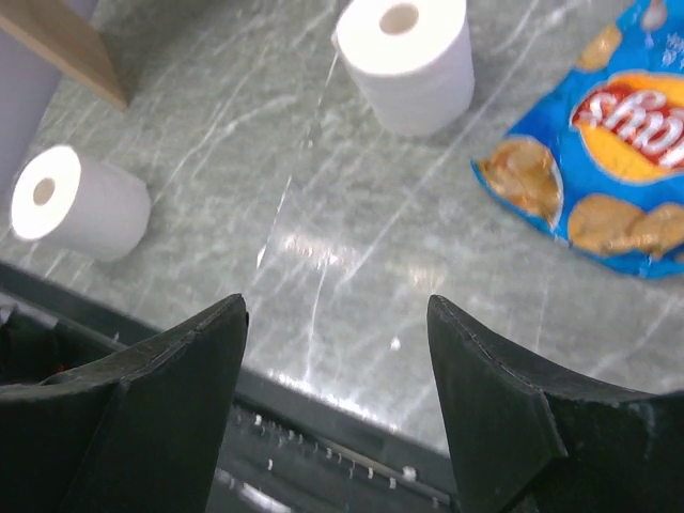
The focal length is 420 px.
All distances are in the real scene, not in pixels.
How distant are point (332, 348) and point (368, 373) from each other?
0.139 feet

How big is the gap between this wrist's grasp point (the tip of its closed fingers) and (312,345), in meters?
0.277

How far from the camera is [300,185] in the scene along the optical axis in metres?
0.470

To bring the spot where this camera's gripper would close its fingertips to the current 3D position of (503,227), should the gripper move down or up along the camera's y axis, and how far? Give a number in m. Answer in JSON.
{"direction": "up", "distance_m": 0.043}

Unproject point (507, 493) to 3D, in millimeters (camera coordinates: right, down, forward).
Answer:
(28, 43, 75)

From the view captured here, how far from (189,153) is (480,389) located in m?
0.539

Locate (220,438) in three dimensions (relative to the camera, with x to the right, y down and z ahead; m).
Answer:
(-0.038, 0.054, 0.122)

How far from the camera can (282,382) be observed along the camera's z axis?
41.9 centimetres

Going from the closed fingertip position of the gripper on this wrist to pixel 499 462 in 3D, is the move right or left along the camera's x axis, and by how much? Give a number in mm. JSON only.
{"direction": "right", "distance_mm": 32}

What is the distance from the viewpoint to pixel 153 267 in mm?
515

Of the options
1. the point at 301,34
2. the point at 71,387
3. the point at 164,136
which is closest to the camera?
the point at 71,387

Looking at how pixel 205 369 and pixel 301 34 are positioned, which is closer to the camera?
pixel 205 369

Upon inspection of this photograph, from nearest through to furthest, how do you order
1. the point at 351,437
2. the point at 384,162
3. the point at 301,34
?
the point at 351,437 → the point at 384,162 → the point at 301,34

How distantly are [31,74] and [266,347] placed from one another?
2.113 ft

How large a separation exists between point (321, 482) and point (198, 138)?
43.2cm

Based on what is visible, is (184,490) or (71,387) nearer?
(71,387)

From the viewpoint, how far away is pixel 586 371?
0.330 m

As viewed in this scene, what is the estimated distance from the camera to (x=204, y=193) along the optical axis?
0.517 metres

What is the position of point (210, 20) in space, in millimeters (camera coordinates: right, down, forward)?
(-203, -339, 602)

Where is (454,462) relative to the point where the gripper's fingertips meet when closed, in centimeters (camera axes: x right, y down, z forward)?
(3.3, 3.6, -4.0)

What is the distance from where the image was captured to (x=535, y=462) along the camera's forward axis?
0.061m

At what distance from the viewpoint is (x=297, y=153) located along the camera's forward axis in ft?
1.587

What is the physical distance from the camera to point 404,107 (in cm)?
38.9

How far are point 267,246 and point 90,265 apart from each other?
27.2 centimetres

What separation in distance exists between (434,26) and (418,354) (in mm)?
280

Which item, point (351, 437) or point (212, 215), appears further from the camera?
point (212, 215)

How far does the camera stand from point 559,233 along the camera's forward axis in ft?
1.134
